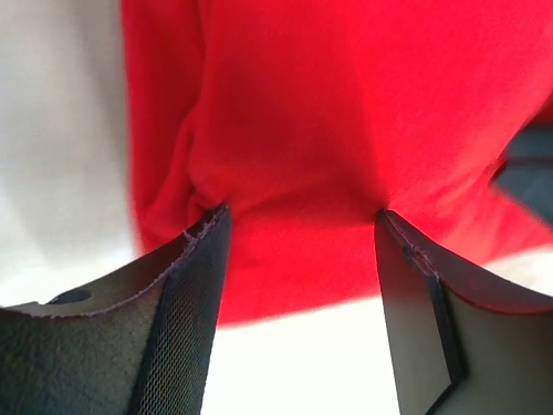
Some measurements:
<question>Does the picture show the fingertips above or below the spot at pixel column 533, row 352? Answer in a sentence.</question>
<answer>In the picture, the fingertips are above the spot at pixel column 533, row 352.</answer>
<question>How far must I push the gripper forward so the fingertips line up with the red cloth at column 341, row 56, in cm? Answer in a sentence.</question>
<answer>The remaining forward travel before the fingers are even with the red cloth is 2.4 centimeters.</answer>
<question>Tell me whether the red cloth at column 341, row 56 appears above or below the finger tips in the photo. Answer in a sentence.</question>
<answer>In the photo, the red cloth at column 341, row 56 is above the finger tips.</answer>
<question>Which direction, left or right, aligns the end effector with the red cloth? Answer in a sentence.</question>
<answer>For alignment with the red cloth, the direction of travel is right.</answer>
